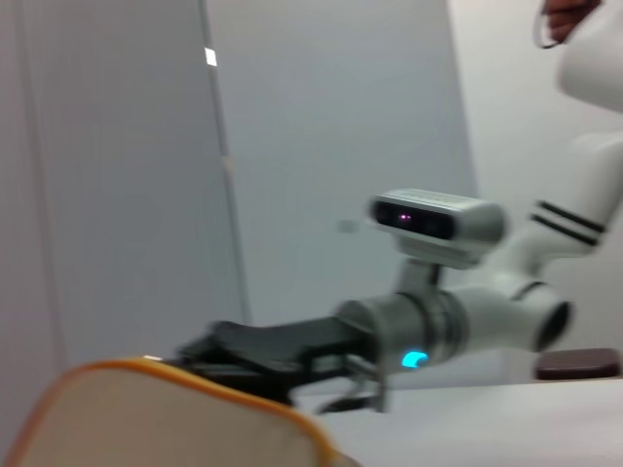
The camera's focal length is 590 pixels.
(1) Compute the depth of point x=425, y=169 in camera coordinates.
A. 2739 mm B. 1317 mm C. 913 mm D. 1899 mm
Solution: C
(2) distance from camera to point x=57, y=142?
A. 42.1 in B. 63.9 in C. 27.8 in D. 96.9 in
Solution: C
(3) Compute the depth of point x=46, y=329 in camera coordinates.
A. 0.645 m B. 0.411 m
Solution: A
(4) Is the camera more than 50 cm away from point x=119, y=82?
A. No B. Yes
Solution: B
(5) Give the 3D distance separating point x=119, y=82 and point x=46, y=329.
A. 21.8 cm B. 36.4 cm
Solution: B
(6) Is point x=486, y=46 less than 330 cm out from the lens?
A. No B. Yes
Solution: B
